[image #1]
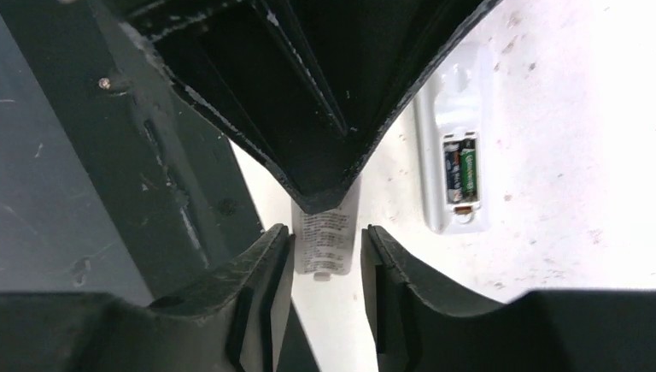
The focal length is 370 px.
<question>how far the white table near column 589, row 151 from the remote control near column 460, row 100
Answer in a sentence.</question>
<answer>As the crow flies, the white table near column 589, row 151 to the remote control near column 460, row 100 is 4.2 inches.</answer>
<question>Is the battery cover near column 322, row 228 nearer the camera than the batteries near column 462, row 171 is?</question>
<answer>Yes.</answer>
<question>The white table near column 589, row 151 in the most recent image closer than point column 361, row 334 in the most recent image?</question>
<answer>Yes.</answer>
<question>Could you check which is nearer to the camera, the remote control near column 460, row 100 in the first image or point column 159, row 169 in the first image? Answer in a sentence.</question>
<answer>Between the remote control near column 460, row 100 in the first image and point column 159, row 169 in the first image, the one that comes first in depth is the remote control near column 460, row 100 in the first image.</answer>
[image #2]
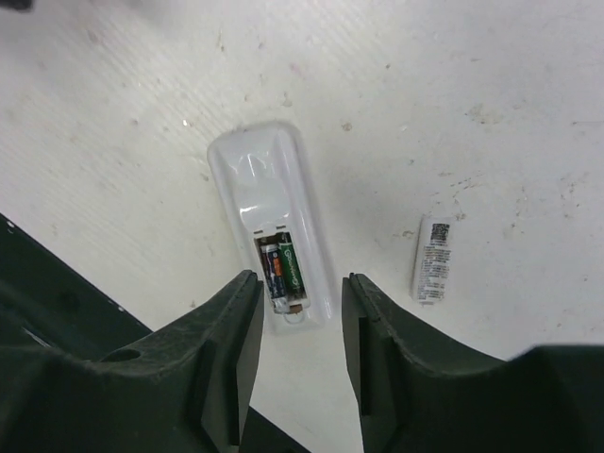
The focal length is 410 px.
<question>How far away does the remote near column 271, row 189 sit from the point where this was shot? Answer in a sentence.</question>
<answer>The range from the camera to the remote near column 271, row 189 is 9.7 inches.</answer>
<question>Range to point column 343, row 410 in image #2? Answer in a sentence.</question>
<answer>Judging by eye, point column 343, row 410 in image #2 is 12.3 inches from the camera.</answer>
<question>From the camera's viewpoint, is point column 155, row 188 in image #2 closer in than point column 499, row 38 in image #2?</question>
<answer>No.</answer>
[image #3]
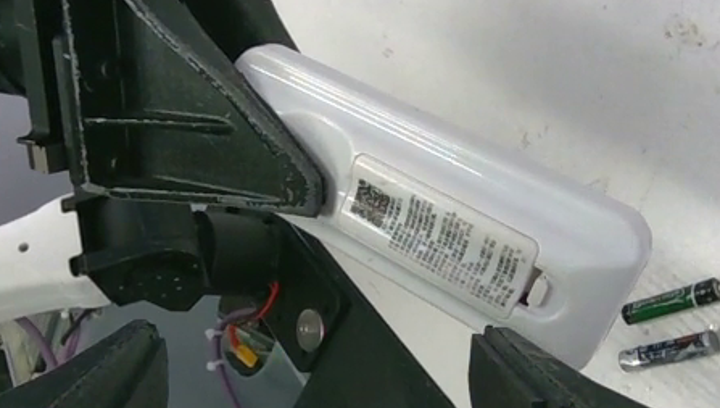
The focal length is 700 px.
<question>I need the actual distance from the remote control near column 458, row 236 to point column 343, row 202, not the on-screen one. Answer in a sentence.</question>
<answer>The direct distance between the remote control near column 458, row 236 and point column 343, row 202 works out to 1.4 inches.</answer>
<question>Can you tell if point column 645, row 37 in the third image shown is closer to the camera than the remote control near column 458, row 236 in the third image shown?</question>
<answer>No.</answer>
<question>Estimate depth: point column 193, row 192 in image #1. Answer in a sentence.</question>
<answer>The distance between the camera and point column 193, row 192 in image #1 comes out to 12.2 inches.</answer>
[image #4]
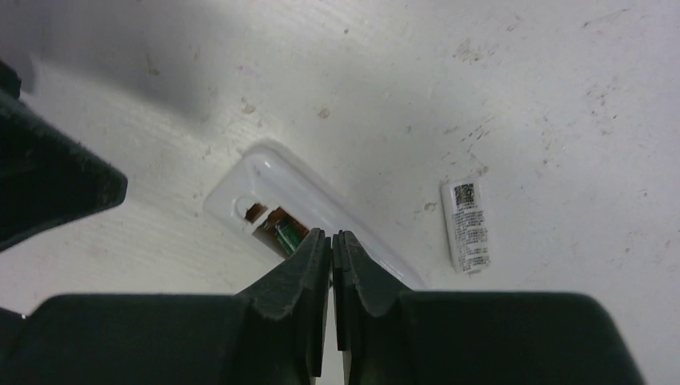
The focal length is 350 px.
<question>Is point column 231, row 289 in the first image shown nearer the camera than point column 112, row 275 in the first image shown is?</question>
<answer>Yes.</answer>
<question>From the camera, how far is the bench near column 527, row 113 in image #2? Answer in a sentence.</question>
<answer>The distance between the lens and the bench near column 527, row 113 in image #2 is 9.1 inches.</answer>
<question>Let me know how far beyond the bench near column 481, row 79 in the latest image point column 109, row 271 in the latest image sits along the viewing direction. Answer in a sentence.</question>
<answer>Behind the bench near column 481, row 79 in the latest image, at a greater camera distance, sits point column 109, row 271 in the latest image, by 1.2 inches.</answer>
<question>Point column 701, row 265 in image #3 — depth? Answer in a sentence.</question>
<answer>Along the camera's viewing axis, point column 701, row 265 in image #3 is 12.0 inches out.</answer>
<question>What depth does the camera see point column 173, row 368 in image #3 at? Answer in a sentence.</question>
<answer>Measured from the camera, point column 173, row 368 in image #3 is 25.5 inches away.</answer>
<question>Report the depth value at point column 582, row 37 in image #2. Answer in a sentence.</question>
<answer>Along the camera's viewing axis, point column 582, row 37 in image #2 is 8.5 inches out.</answer>
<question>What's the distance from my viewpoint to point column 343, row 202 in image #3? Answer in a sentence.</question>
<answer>Point column 343, row 202 in image #3 appears at a camera distance of 7.9 inches.</answer>
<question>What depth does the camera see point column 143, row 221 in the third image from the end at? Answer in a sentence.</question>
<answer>Along the camera's viewing axis, point column 143, row 221 in the third image from the end is 10.3 inches out.</answer>
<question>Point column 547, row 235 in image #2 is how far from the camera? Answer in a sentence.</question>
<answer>Seen from the camera, point column 547, row 235 in image #2 lies at a depth of 10.1 inches.</answer>
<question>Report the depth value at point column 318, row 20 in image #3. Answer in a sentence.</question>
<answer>From where the picture was taken, point column 318, row 20 in image #3 is about 21.3 inches away.</answer>
